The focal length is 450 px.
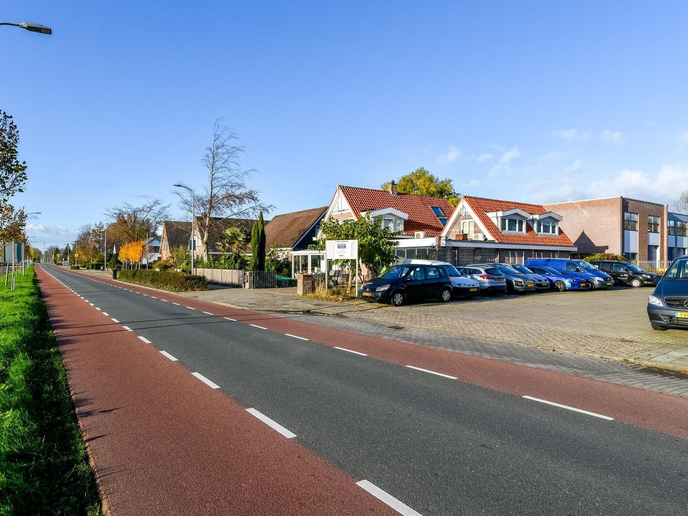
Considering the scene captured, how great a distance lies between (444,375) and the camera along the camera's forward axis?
23.8 feet

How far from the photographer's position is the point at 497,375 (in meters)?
7.35

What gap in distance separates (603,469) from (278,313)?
13204 mm

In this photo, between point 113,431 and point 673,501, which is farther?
point 113,431

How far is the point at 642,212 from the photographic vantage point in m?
44.6

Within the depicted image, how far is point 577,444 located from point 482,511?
186cm

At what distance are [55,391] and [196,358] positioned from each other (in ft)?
8.33

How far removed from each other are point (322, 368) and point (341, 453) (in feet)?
11.1

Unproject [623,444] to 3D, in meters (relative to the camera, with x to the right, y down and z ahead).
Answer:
(2.79, 1.86, 4.58)

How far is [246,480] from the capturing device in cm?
362

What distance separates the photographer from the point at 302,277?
22.7 m

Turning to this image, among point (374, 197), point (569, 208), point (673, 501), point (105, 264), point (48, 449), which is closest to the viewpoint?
point (673, 501)

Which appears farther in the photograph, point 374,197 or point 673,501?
point 374,197

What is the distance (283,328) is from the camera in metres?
12.4

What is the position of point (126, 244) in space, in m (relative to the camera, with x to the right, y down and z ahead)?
(-28.67, -1.79, 57.73)

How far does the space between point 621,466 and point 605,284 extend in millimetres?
25937

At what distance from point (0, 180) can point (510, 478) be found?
11.3 m

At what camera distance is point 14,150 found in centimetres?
960

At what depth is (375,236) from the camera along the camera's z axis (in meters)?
21.0

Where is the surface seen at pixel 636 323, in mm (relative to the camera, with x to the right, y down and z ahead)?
(8164, 1823, 12796)

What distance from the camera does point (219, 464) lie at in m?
3.91

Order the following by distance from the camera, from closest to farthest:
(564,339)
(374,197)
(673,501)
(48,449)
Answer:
(673,501) → (48,449) → (564,339) → (374,197)

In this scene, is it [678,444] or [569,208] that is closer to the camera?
[678,444]
